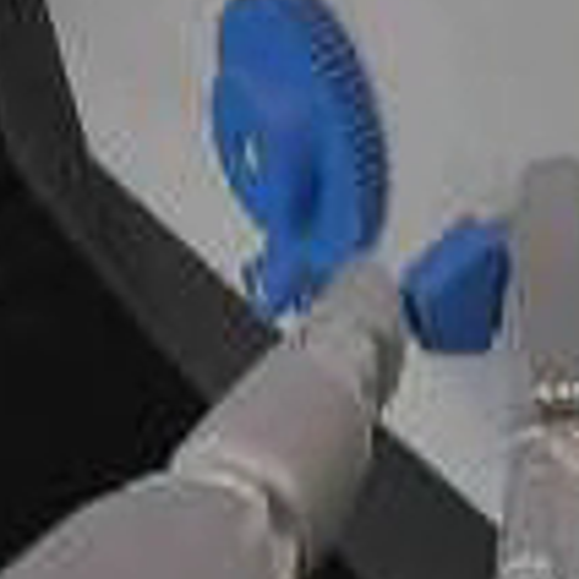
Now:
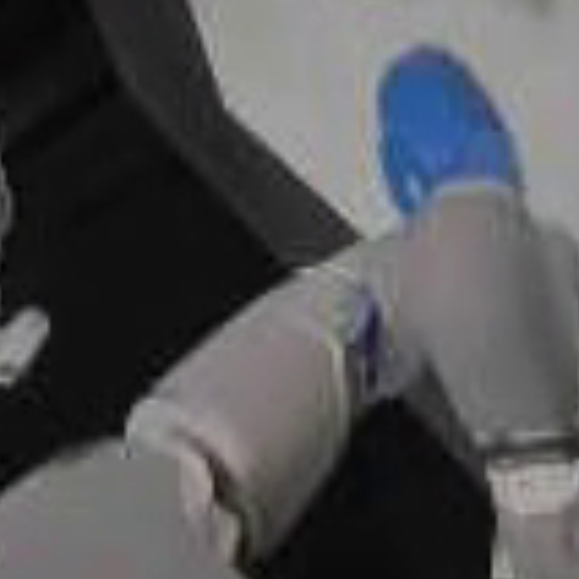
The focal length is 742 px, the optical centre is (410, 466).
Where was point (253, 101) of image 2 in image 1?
[113, 132]
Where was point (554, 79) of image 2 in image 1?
out of view
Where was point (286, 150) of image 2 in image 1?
[145, 186]
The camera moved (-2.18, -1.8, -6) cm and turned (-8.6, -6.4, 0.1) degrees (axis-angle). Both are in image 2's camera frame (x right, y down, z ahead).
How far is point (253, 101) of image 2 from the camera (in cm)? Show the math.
Match in image 1: (113, 132)
Lens distortion: too large to triangulate
Depth by eye ~ 37.3 cm
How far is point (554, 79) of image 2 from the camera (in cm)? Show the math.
Match in image 1: out of view, so can't triangulate
Depth by eye ~ 17.8 cm
